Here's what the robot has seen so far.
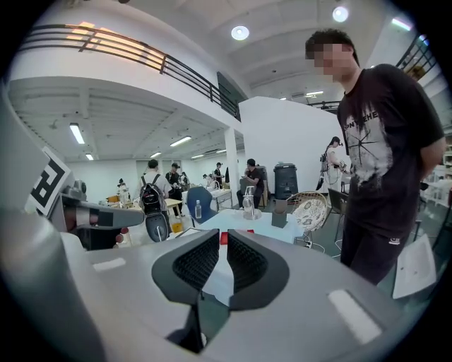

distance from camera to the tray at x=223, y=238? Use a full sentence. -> From where the picture was taken, the tray at x=223, y=238 is about 1.8 ft away.
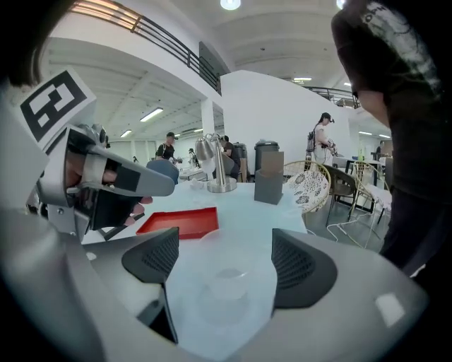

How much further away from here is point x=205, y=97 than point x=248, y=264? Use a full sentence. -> With point x=248, y=264 set to zero depth, point x=205, y=97 sits at 7.1 ft.
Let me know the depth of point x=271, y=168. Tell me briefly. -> The distance between the lens and point x=271, y=168 is 1.1 ft.
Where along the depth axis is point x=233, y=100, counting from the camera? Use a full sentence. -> The estimated depth of point x=233, y=100 from the camera is 9.2 ft.
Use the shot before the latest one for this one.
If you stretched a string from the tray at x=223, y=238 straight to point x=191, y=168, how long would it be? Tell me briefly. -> From the tray at x=223, y=238 to point x=191, y=168 it is 19.1 ft.
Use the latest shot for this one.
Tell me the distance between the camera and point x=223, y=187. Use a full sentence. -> Relative to the camera, point x=223, y=187 sits at a depth of 1.5 ft.
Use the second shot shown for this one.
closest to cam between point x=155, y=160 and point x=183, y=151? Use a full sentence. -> In the comparison between point x=155, y=160 and point x=183, y=151, the closer to the camera is point x=155, y=160.
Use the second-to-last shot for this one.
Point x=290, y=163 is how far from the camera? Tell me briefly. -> The camera is separated from point x=290, y=163 by 9.1 ft.
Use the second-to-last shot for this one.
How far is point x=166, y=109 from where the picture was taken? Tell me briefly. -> Point x=166, y=109 lies at roughly 6.6 ft from the camera.
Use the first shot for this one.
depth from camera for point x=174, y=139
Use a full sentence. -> The distance from the camera to point x=174, y=139 comes out to 12.8 ft.
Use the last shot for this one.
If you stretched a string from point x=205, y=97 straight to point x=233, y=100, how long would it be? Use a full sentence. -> A straight line from point x=205, y=97 to point x=233, y=100 would be 3.1 ft long.
